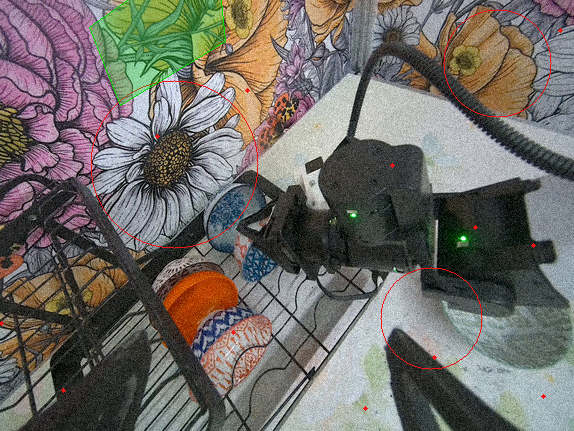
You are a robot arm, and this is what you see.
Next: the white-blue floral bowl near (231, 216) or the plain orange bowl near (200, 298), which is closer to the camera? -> That's the plain orange bowl.
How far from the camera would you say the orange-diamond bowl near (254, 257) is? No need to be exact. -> Roughly 0.36 m from the viewpoint.
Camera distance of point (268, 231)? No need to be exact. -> Roughly 0.25 m from the viewpoint.
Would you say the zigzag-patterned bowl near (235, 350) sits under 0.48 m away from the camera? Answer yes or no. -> Yes.
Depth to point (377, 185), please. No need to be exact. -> 0.16 m, roughly.
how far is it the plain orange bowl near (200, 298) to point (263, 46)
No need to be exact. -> Best guess: 0.43 m.
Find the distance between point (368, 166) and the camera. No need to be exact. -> 0.17 m.
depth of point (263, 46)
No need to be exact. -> It's roughly 0.45 m from the lens.
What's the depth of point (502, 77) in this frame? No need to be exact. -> I'd say 0.53 m.
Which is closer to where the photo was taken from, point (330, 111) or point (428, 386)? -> Point (428, 386), by the look of it.
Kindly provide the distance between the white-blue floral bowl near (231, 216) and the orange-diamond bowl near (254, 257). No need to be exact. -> It comes to 0.11 m.
